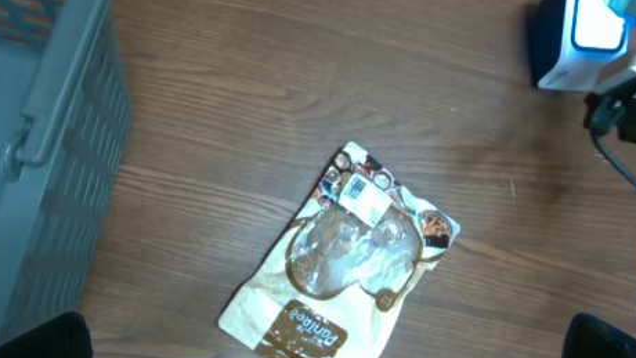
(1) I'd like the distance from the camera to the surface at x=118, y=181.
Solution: 45.7 cm or so.
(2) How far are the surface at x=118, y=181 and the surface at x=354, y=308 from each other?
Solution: It comes to 27.2 cm.
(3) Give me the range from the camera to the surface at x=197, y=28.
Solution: The camera is 50.3 cm from the surface at x=197, y=28.
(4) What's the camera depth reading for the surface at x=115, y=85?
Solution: About 35.5 cm from the camera.
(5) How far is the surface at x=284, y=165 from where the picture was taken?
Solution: 49.1 cm from the camera.
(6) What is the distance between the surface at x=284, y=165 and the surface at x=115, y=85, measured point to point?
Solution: The distance is about 19.3 cm.
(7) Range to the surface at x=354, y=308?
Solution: Depth: 45.1 cm.
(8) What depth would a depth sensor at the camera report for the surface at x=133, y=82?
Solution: I'd estimate 47.9 cm.
